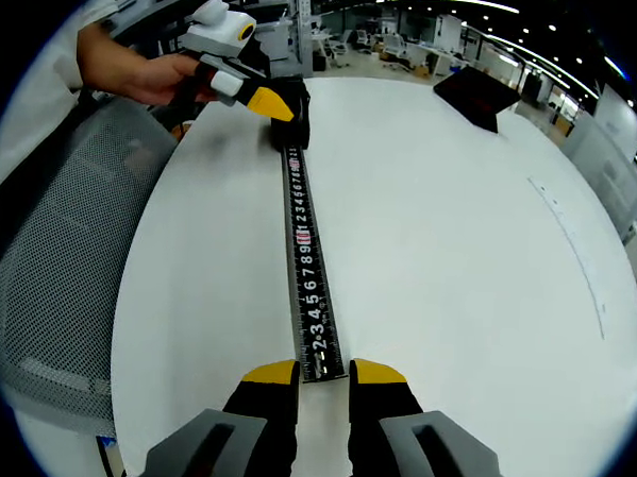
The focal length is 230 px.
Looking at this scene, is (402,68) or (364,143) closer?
(364,143)

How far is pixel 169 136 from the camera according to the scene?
30.9 centimetres

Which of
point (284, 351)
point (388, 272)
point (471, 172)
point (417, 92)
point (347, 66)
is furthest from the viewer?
point (347, 66)

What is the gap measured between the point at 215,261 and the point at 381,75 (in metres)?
3.618

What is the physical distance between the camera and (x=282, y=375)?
0.081 metres

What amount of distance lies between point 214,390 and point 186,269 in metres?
0.102

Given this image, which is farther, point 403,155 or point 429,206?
point 403,155

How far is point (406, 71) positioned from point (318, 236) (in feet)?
14.290

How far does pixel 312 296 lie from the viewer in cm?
14.5

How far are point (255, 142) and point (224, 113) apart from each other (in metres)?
0.189

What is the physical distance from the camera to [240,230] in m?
0.190

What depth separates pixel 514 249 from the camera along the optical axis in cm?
17.1

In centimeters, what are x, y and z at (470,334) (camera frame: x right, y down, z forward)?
(11.5, 7.2, 13.1)

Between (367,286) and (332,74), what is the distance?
340.5 cm

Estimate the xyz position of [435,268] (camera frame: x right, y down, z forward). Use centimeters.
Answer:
(9.4, 2.3, 16.4)

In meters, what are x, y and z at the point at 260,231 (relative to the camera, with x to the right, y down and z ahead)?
(-0.050, -0.007, 0.188)

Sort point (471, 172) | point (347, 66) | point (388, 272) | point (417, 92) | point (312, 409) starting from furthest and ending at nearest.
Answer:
1. point (347, 66)
2. point (417, 92)
3. point (471, 172)
4. point (388, 272)
5. point (312, 409)

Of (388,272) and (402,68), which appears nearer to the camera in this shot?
(388,272)

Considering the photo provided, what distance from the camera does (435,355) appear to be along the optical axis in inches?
4.96

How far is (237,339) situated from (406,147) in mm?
280

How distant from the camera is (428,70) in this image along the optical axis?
2830 mm

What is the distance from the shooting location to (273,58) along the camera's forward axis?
93.7 cm

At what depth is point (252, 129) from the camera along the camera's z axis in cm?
31.2
